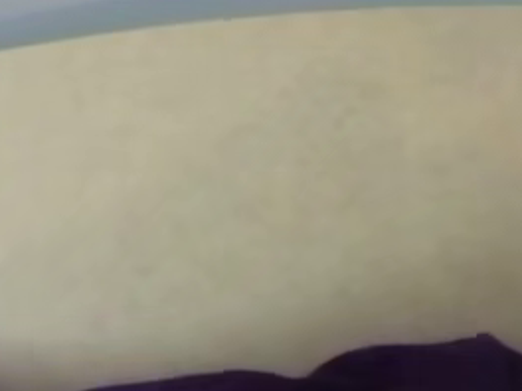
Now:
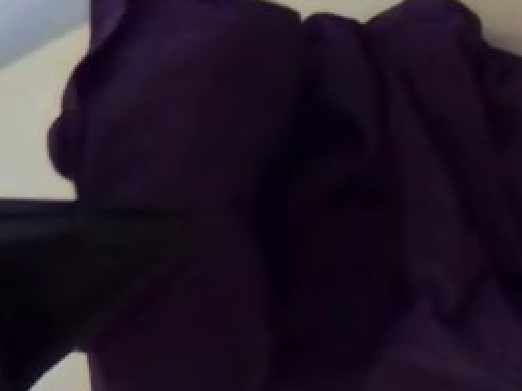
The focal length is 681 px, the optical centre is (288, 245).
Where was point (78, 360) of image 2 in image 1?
out of view
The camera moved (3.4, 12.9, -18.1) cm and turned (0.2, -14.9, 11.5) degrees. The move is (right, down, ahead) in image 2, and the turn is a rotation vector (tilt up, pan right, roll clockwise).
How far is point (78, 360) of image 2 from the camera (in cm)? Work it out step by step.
Same point in image 1: out of view, so can't triangulate
Estimated depth ≈ 42.8 cm
